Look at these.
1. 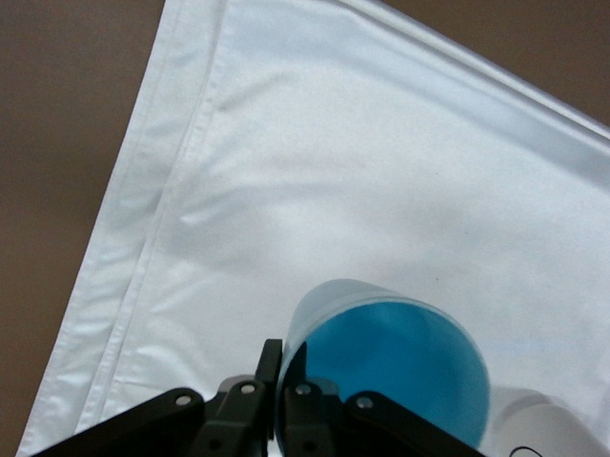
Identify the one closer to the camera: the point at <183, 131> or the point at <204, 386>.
the point at <183, 131>

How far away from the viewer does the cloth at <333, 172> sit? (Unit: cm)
around 29.4 centimeters

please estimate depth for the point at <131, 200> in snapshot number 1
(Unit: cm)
around 28.7 centimeters

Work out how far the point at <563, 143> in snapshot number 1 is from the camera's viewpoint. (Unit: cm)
around 30.3 centimeters

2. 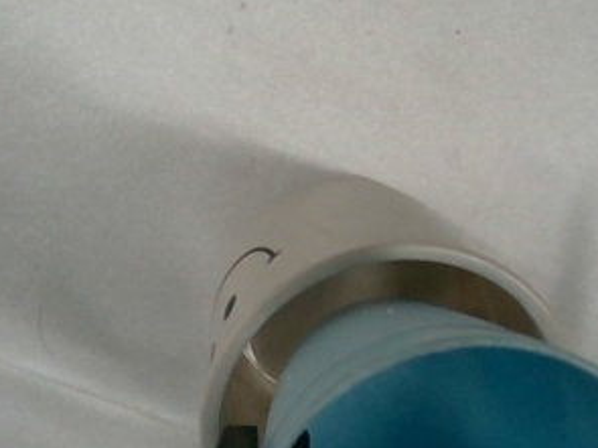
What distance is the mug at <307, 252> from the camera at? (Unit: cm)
around 22.8 centimeters

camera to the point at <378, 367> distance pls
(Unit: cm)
around 15.4 centimeters

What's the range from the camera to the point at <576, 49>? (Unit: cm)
around 26.0 centimeters

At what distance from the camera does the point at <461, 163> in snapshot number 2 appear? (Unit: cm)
around 26.6 centimeters

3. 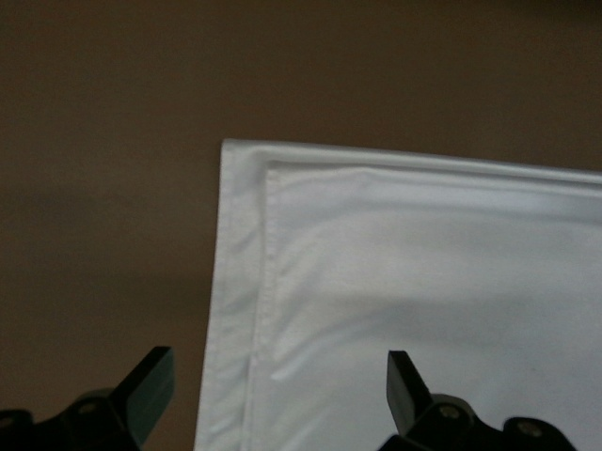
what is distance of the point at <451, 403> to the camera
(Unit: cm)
around 10.9 centimeters

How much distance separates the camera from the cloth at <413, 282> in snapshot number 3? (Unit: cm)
around 31.0 centimeters

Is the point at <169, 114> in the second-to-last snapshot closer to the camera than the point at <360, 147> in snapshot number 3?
yes

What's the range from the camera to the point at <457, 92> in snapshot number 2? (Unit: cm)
around 25.9 centimeters

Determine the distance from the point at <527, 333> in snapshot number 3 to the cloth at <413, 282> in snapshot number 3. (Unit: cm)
around 10.7 centimeters

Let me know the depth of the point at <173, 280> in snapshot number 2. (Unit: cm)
around 26.6 centimeters

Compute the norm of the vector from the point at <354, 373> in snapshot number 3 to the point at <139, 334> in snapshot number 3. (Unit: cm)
around 19.2 centimeters

